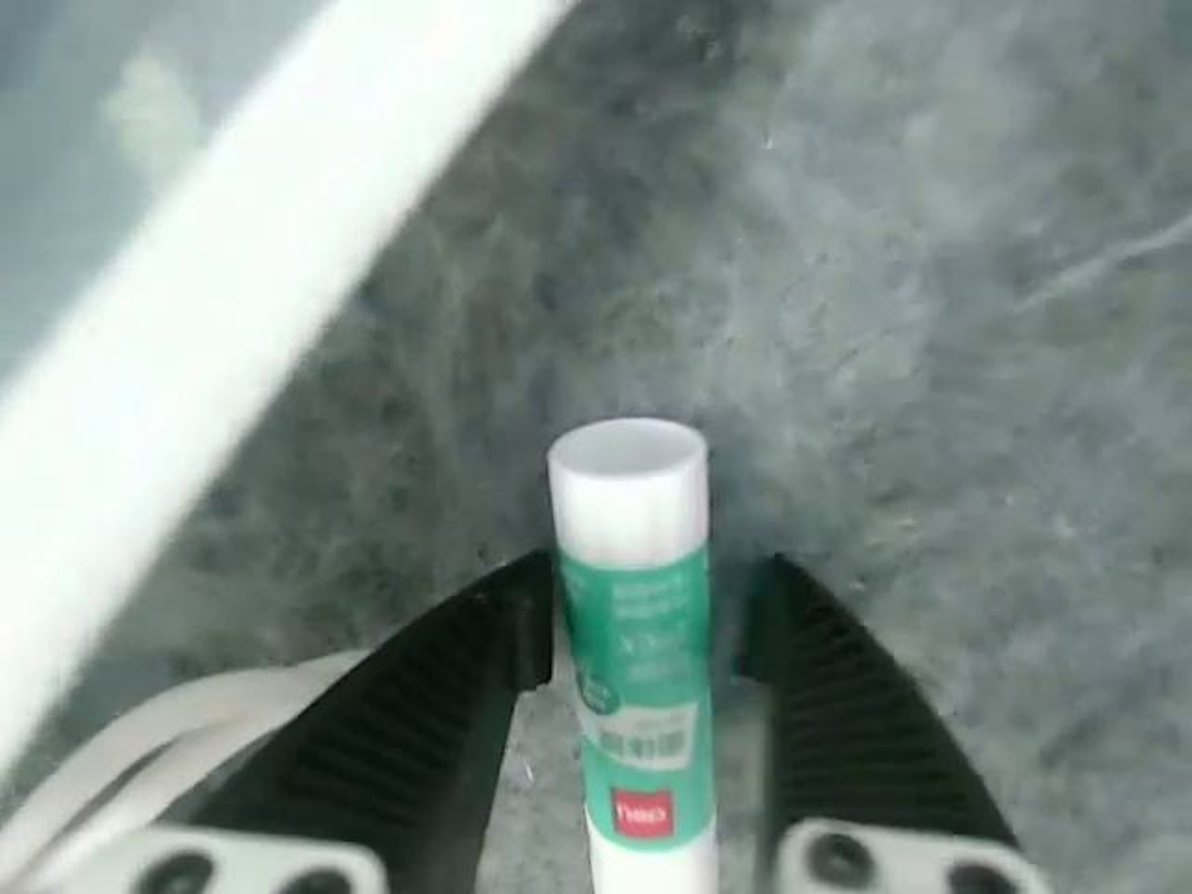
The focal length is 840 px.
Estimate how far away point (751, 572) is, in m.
0.14
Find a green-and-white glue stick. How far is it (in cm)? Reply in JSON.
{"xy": [632, 488], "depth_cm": 10.9}
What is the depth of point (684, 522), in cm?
11.4
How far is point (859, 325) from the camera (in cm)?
13.0
